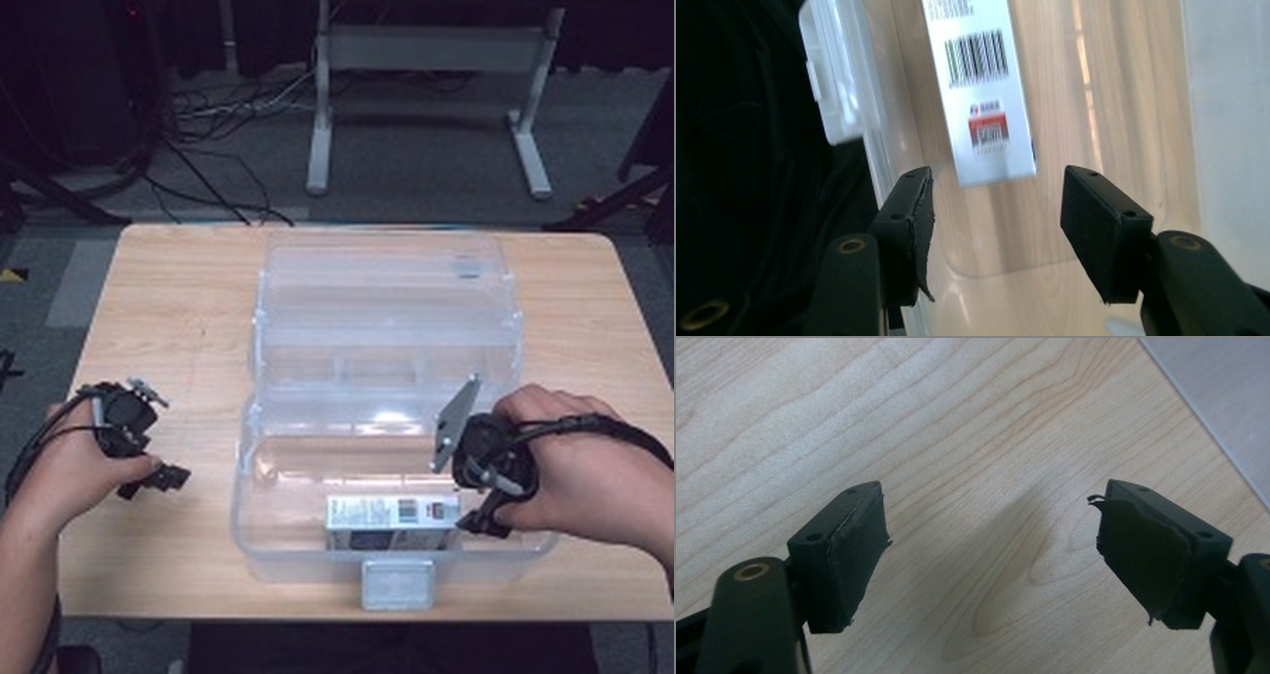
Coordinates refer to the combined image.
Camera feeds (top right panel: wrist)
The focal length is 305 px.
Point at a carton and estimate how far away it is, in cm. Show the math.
Position in the image: (978, 84)
Edges: (941, 95), (1021, 80)
Apparent size = √((1021 - 941)² + (95 - 80)²) = 81 px
Physical size ≈ 3.4 cm
Distance = focal length · physical size / apparent size = 305 · 3.4 / 81 = 12.8 cm
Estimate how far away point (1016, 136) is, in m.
0.13
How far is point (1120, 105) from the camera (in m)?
0.22
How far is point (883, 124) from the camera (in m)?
0.13
